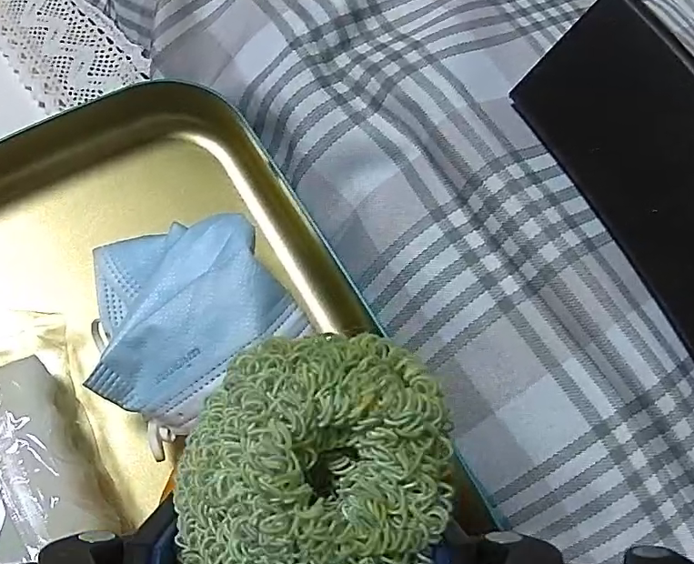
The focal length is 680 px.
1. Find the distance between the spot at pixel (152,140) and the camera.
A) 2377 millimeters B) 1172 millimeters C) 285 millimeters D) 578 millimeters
C
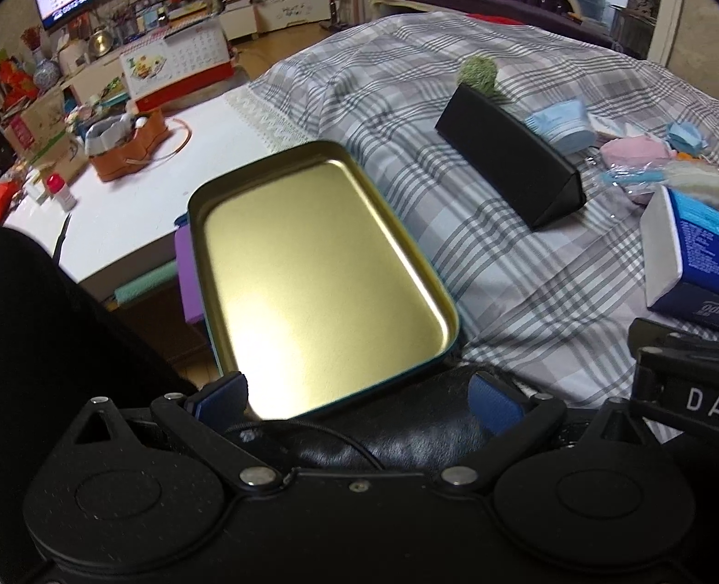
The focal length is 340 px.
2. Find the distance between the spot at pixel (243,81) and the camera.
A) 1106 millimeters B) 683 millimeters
B
